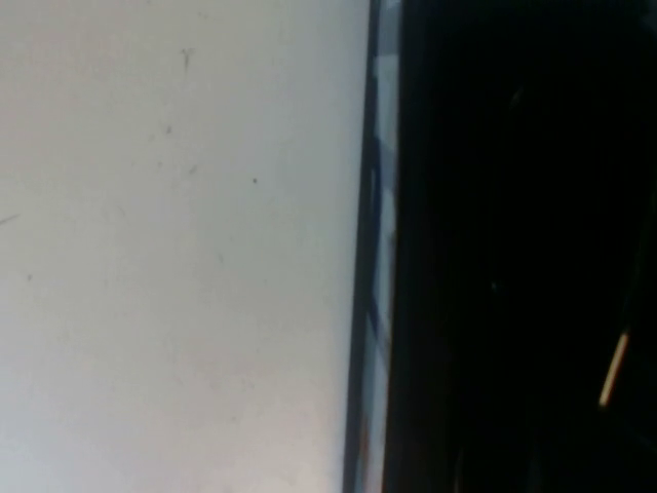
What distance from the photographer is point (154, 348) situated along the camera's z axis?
0.145 m

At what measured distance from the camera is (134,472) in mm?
154

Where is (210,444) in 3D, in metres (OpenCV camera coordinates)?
(-0.028, 0.045, 0.153)

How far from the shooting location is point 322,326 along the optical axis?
14.6 cm

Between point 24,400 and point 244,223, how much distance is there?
67mm

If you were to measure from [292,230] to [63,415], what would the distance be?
0.070m

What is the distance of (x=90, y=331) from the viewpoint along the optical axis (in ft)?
0.471

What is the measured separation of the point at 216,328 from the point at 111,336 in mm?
24

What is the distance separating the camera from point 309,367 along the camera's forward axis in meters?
0.149

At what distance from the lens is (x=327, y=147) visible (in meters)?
0.135

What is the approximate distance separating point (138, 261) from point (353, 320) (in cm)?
5.1

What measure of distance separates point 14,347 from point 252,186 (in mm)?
66

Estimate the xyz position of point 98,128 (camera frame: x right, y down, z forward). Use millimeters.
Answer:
(-48, -27, 131)

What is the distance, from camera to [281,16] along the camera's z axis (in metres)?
0.128

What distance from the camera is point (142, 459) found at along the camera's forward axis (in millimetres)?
153

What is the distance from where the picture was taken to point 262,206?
137 millimetres

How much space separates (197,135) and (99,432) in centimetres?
7.5

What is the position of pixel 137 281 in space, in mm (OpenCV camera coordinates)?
(-43, 5, 141)
